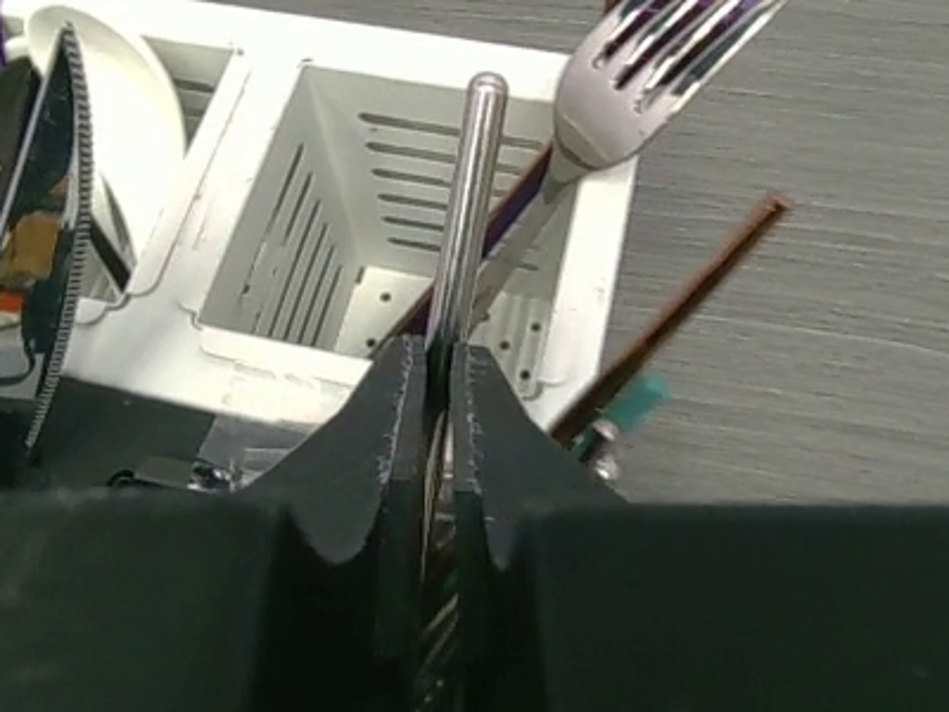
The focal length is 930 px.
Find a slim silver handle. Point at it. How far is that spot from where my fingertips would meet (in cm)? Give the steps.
Where the fingertips would meet: at (439, 372), depth ≈ 14.9 cm
Slim silver handle: at (475, 167), depth ≈ 13.5 cm
Forward = object depth - fingertip depth = 13.5 - 14.9 = -1.4 cm
Right of the fingertips ≈ 0.6 cm
Down from the fingertips ≈ -3.1 cm
Total distance = √(forward² + right² + down²) = √((-1.4)² + 0.6² + (-3.1)²) = 3.5 cm
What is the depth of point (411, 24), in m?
0.412
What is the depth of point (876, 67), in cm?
38.7
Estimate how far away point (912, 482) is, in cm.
30.0
